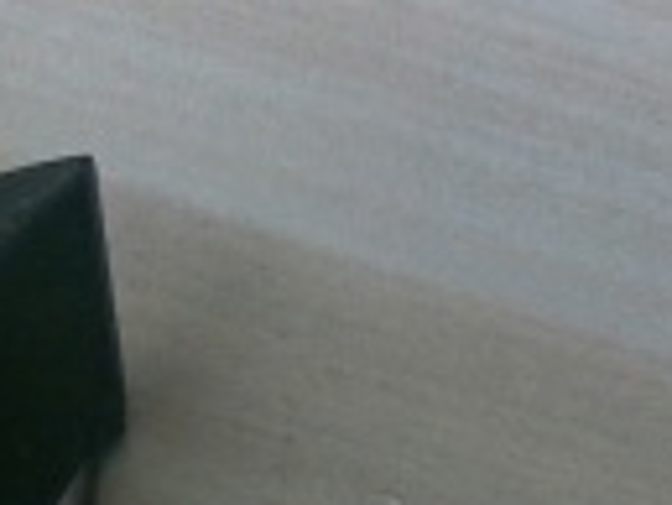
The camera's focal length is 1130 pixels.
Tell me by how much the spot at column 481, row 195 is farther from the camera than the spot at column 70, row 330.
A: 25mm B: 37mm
A
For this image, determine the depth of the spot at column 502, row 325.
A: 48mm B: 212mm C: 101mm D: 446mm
C
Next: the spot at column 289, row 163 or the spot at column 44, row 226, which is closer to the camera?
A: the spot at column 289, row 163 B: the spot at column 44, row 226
B
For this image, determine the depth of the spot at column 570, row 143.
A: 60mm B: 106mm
B
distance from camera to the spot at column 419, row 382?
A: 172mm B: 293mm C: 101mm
C
